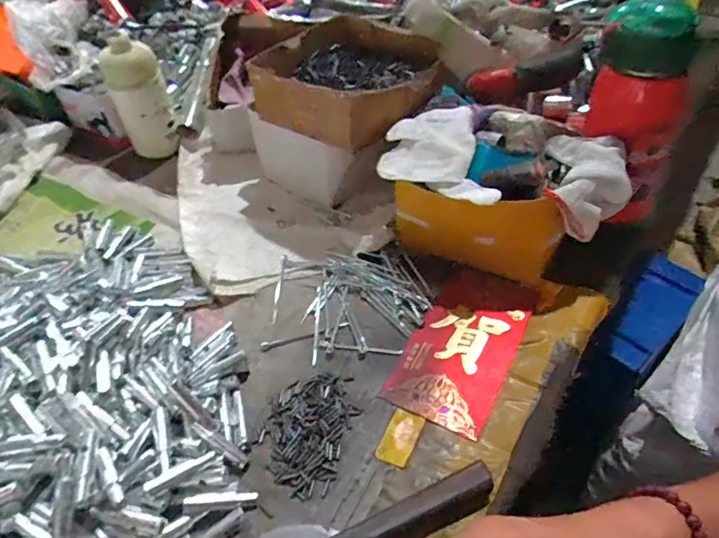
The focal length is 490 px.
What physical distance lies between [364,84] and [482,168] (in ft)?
0.64

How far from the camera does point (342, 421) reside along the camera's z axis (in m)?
0.39

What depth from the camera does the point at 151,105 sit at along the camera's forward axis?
24.54 inches

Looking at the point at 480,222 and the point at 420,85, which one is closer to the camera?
the point at 480,222

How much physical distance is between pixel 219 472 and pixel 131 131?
1.611 ft

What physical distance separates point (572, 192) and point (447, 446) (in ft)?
0.78

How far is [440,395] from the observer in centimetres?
39.9

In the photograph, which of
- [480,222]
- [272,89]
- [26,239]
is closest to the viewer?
[480,222]

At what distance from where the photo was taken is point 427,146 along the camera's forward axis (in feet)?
1.53

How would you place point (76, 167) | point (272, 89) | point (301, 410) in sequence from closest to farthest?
point (301, 410)
point (272, 89)
point (76, 167)

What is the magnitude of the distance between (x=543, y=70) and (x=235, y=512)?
614 mm

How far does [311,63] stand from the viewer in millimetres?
569

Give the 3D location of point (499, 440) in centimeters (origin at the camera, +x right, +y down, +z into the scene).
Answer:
(10.7, 13.0, 36.9)

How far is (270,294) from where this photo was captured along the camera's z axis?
50.4 cm

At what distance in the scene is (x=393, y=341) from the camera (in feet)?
1.46

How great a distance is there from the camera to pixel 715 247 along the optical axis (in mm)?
1233

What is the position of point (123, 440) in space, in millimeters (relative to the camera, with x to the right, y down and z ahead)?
(-173, 125, 357)

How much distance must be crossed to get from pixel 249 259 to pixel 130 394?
0.636 feet

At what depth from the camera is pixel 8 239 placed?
0.57 meters

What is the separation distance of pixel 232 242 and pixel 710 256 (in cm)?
126.4

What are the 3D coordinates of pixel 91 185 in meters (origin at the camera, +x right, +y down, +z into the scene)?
(-0.344, -0.107, 0.628)

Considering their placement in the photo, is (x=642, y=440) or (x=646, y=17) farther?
(x=642, y=440)
